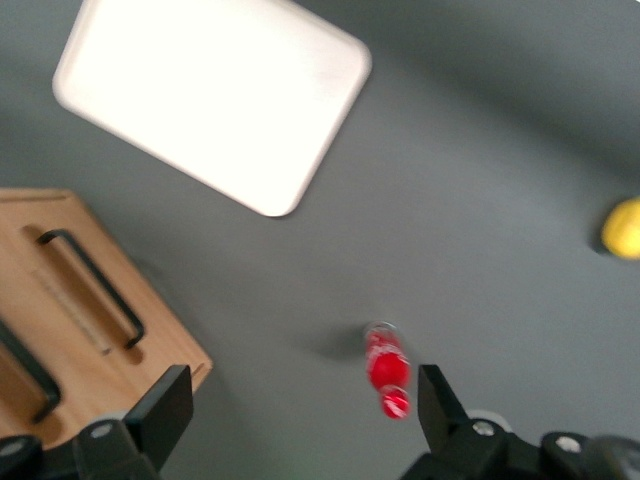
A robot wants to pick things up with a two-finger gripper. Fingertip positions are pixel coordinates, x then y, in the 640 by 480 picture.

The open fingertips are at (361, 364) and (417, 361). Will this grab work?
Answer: No

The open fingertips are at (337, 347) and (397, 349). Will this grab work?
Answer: No

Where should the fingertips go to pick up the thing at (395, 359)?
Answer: [[369, 392], [412, 383]]

